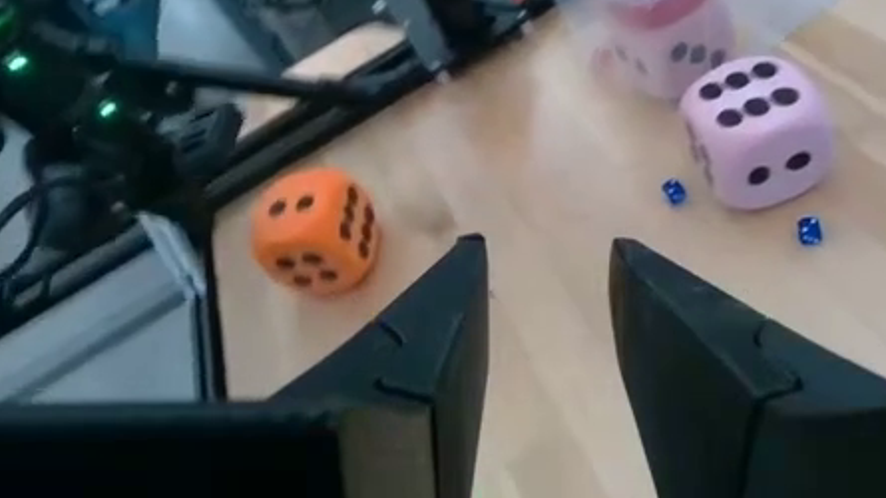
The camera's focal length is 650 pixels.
The arm nudges the pink die seen at (751, 108) directly toward the dice seen at (313, 226). In which image direction does the pink die seen at (751, 108) move, right or left?
A: right
B: left
Answer: B
Would pushing the pink die seen at (751, 108) toward the dice seen at (313, 226) send it rightward in this image?
A: no
B: yes
Answer: A
Turned upside down by a half turn, would the image show the small blue die seen at (809, 226) in its left half?
A: yes
B: no
Answer: A
Once the picture is rotated 180 degrees, which would have the smaller top-origin y pixel value, the dice seen at (313, 226) or the pink die seen at (751, 108)?
A: the dice
B: the pink die
Answer: A
